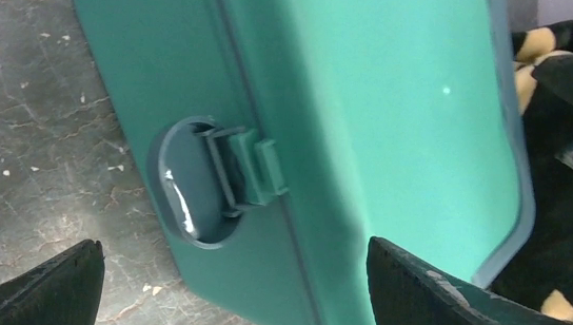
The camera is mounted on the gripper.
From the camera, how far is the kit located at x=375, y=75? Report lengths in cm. ~16.1 cm
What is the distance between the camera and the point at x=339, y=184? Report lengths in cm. ~15.1 cm
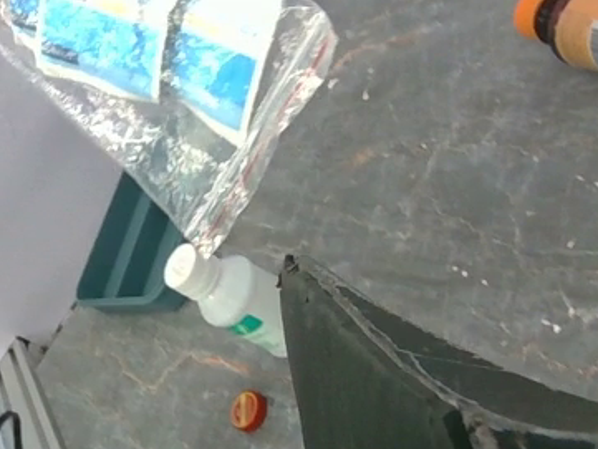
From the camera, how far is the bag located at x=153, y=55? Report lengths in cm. ~20.7 cm
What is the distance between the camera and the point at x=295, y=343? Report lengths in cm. ~14.1 cm
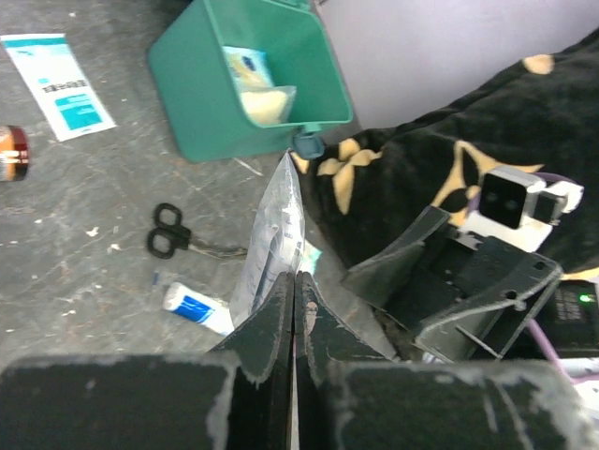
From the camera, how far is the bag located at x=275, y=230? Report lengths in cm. ~15.0 cm
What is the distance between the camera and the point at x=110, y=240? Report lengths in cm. ~39.5 cm
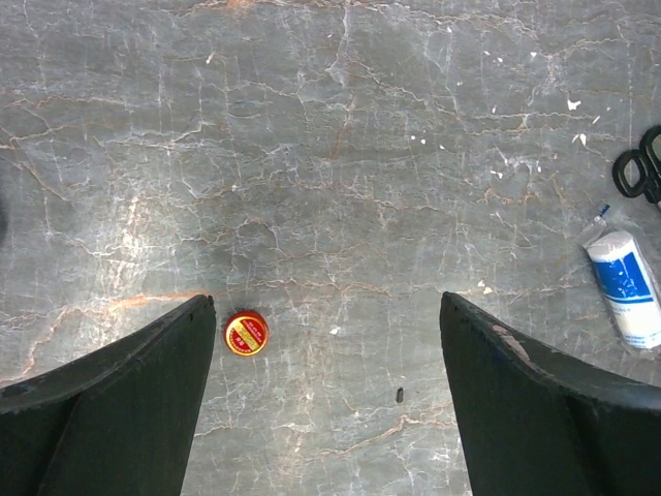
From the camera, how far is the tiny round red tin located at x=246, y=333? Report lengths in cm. ~25.8 cm
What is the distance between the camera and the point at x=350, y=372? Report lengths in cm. ~28.6 cm
